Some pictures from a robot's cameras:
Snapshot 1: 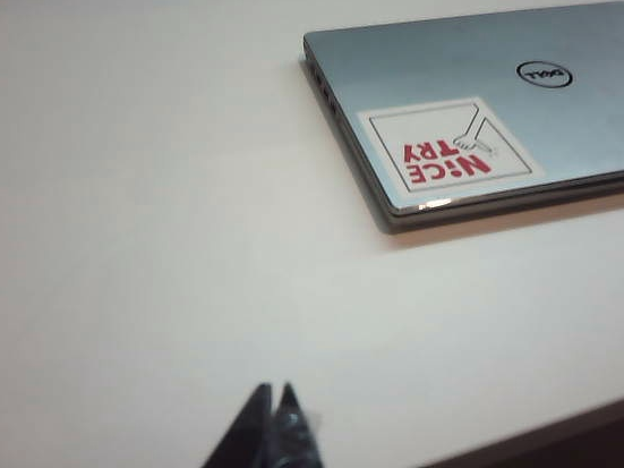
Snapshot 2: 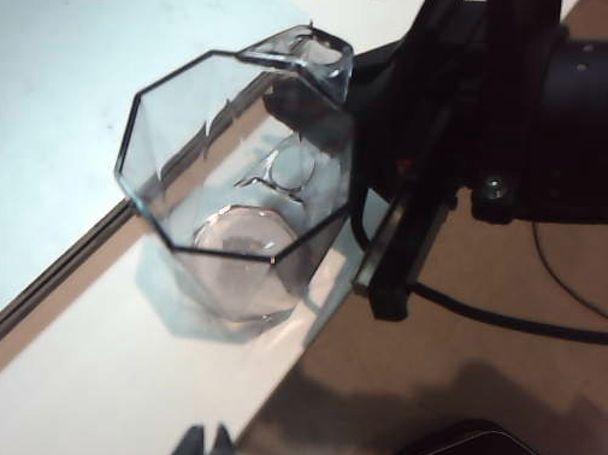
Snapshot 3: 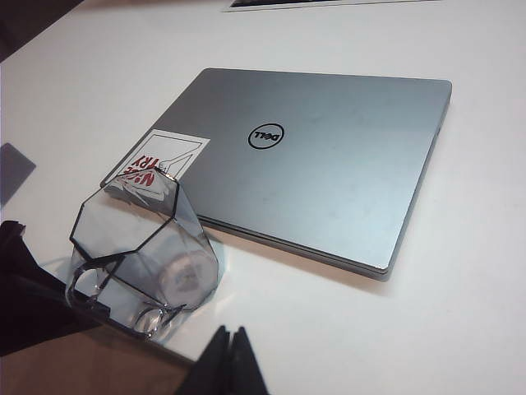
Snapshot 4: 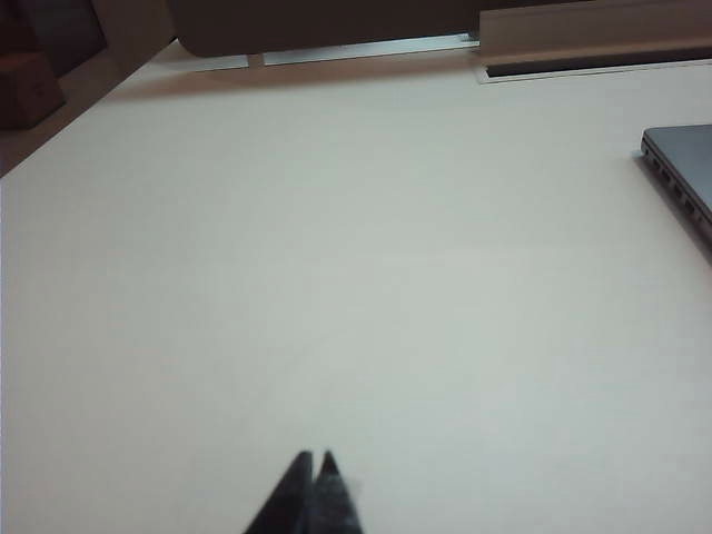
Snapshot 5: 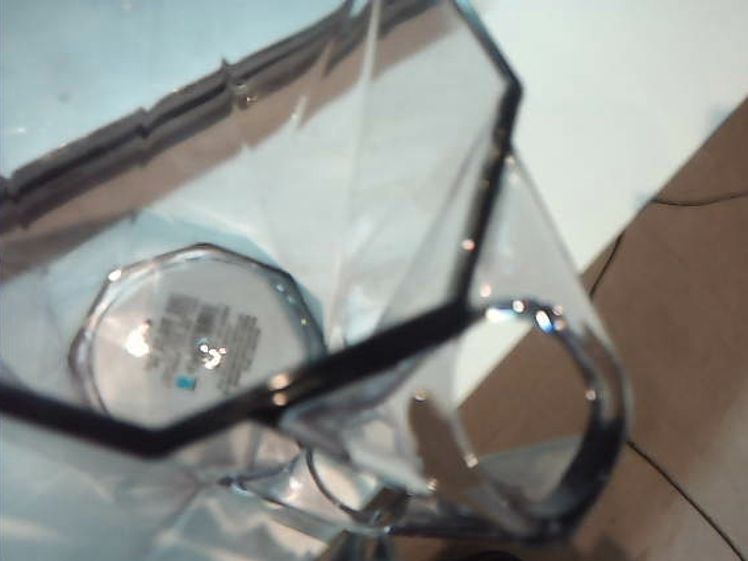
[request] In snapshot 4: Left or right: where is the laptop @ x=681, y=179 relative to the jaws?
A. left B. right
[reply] B. right
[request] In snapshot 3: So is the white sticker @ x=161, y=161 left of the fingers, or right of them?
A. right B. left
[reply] B. left
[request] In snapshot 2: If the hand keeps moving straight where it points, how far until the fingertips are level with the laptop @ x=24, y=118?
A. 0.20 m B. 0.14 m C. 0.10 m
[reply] A. 0.20 m
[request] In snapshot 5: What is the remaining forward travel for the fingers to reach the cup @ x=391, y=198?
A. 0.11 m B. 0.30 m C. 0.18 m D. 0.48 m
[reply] A. 0.11 m
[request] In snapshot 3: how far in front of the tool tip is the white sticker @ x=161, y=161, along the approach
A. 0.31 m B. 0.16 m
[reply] A. 0.31 m
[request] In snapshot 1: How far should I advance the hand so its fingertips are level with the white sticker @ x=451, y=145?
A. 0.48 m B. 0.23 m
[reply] B. 0.23 m
